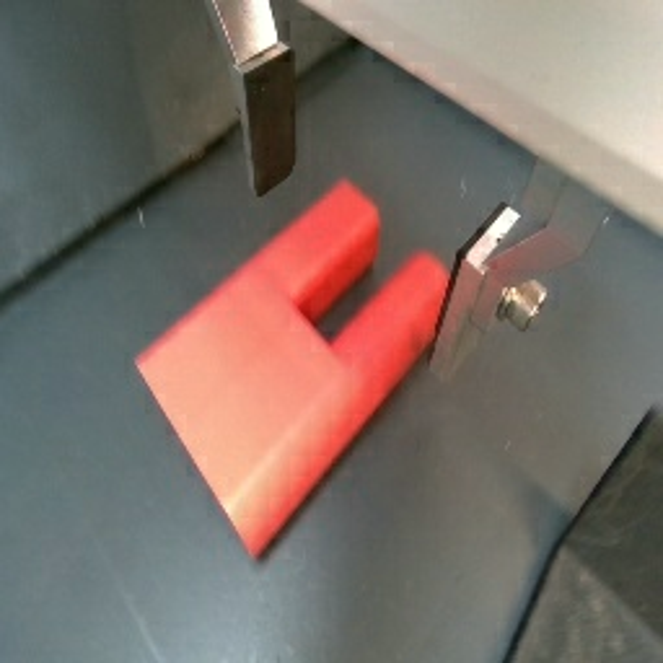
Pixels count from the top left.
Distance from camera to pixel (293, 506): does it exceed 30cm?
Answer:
nope
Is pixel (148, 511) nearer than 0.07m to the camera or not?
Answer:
nope
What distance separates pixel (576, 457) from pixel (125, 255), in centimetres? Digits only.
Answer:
19.9
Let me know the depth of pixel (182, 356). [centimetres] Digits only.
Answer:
13.7
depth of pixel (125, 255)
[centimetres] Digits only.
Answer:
19.0
